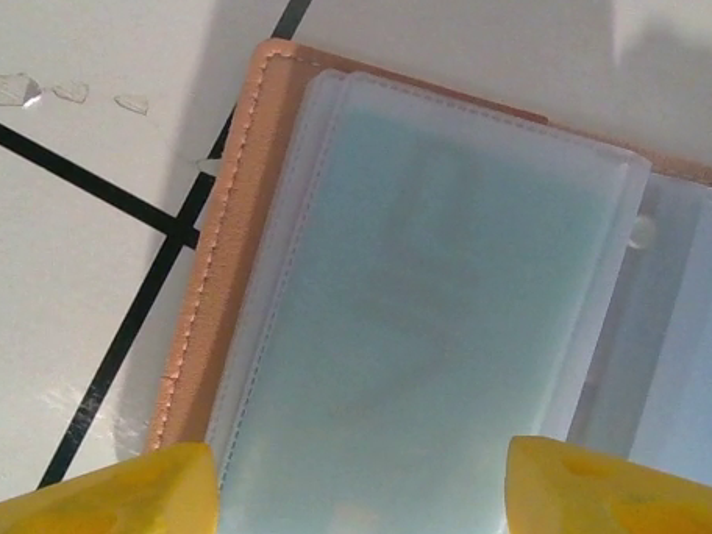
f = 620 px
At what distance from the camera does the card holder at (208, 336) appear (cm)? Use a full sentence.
From the viewpoint of this photo, the card holder at (208, 336) is 12.4 cm away.

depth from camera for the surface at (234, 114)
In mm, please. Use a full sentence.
Relative to the camera, the surface at (234, 114) sits at a depth of 121 mm.

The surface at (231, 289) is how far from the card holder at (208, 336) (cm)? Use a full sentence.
The vector from the card holder at (208, 336) to the surface at (231, 289) has a length of 1.1 cm.

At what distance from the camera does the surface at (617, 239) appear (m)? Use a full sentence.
The distance between the lens and the surface at (617, 239) is 0.119 m.

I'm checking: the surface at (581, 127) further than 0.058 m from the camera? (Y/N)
Y

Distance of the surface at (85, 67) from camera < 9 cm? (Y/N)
N

